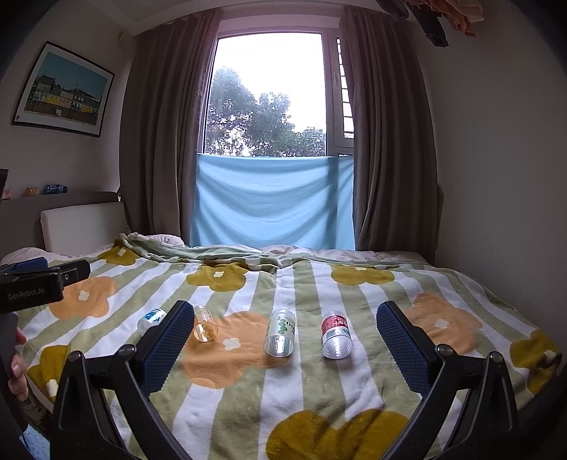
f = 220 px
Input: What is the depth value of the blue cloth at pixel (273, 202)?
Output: 137.3 cm
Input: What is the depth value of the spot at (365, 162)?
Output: 115.7 cm
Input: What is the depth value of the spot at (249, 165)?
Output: 133.6 cm
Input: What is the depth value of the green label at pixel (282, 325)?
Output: 43.6 cm
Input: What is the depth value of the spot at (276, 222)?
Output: 139.2 cm
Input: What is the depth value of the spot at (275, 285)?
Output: 78.5 cm
